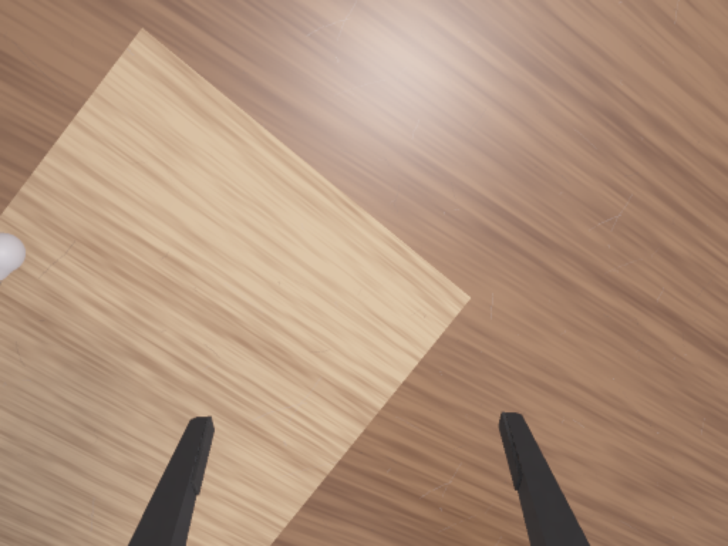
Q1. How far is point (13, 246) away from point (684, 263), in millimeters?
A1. around 437 mm

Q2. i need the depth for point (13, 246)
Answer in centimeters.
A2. around 28.9 cm

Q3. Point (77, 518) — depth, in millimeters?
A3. around 349 mm

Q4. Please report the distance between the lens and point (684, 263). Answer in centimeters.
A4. around 41.1 cm

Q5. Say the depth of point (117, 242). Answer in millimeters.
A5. around 316 mm

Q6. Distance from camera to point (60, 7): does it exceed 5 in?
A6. yes

